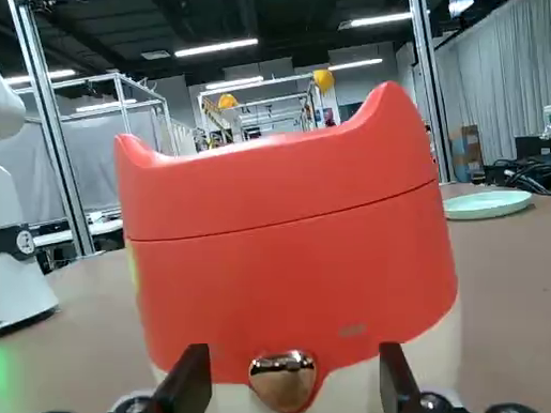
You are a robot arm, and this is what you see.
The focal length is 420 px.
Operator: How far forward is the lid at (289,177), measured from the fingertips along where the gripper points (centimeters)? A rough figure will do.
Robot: 1
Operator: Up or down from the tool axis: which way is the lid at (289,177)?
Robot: up
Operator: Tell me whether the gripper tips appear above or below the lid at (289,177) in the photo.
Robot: Below.
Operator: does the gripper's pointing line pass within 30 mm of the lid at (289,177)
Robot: No.
